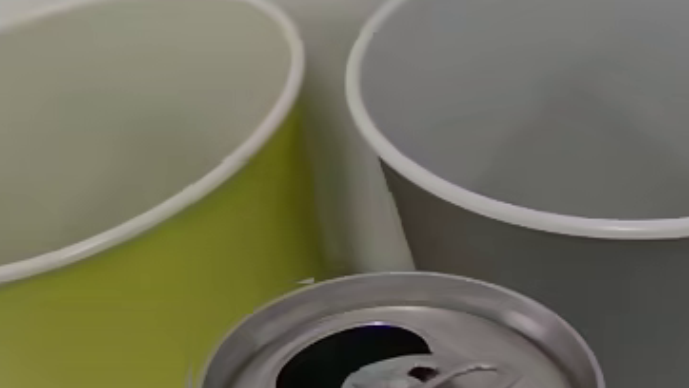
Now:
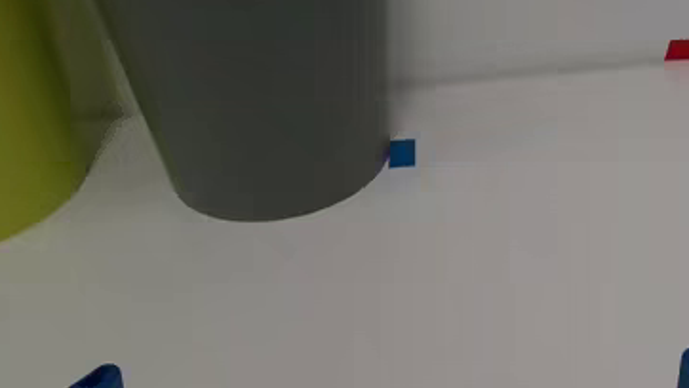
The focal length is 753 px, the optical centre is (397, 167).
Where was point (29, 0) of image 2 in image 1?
[312, 243]
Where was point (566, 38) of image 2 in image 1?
out of view
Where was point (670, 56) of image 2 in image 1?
out of view
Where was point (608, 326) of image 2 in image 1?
out of view
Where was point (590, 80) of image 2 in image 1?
out of view
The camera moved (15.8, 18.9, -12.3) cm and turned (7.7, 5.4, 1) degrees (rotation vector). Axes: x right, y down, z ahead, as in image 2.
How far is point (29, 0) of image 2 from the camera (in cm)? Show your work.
Match in image 1: (312, 243)
Lens distortion: small
Corrected for the turn = (312, 243) rotated by (-7.7, -5.4, -1) degrees = (238, 352)
Parallax in y = 352 − 0 = 352 px
Pixels from centre = 352 − 167 = 185 px
Depth = (focal length × move down − pixels from centre × move ahead) / parallax = (753 × 18.9 − 185 × (-12.3)) / 352 = (14231.7 − (-2275.5)) / 352 = 16507.2 / 352 = 46.9 cm
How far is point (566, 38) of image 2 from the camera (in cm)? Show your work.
Match in image 1: out of view, so can't triangulate
Estimated depth ≈ 61.8 cm
